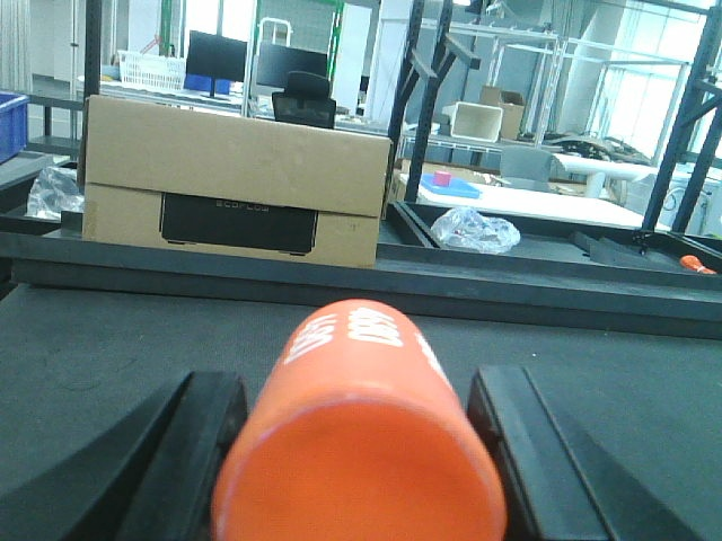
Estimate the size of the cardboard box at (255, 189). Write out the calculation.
Real size ≈ 45.3 cm
Edges: (84, 167), (381, 206)
Size in the image = √((381 − 84)² + (206 − 167)²) = 300 px
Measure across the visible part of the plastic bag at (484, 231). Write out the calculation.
Real size ≈ 26.0 cm
Edges: (433, 223), (520, 237)
Size in the image = √((520 − 433)² + (237 − 223)²) = 88 px
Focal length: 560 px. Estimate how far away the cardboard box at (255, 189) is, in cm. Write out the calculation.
Depth = focal length × real size / size in the image = 560 × 45.3 / 300 = 84.6 cm
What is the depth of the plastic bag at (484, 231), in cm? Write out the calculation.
Depth = focal length × real size / size in the image = 560 × 26.0 / 88 = 165.5 cm
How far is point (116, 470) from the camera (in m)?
0.078
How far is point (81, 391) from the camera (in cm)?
63.0
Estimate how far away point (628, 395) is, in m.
0.813
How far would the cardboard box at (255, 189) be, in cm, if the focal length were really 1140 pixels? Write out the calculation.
Depth = focal length × real size / size in the image = 1140 × 45.3 / 300 = 172.1 cm
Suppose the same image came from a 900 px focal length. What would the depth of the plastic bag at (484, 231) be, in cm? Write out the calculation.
Depth = focal length × real size / size in the image = 900 × 26.0 / 88 = 265.9 cm
